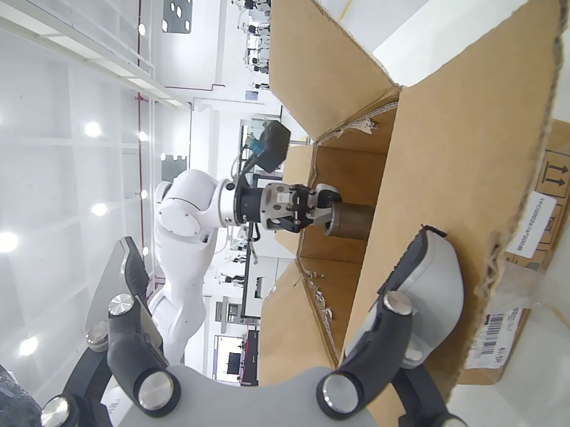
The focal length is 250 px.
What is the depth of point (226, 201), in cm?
37.9
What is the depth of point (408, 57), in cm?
45.0
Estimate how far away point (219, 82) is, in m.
4.80
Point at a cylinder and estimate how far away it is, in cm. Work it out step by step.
Location: (346, 223)
Opposite edges: (346, 238), (351, 203)
Apparent size = sqrt((351 - 346)**2 + (238 - 203)**2) = 35 px
True size ~ 5.0 cm
Depth = focal length * true size / apparent size = 250 * 5.0 / 35 = 35.7 cm
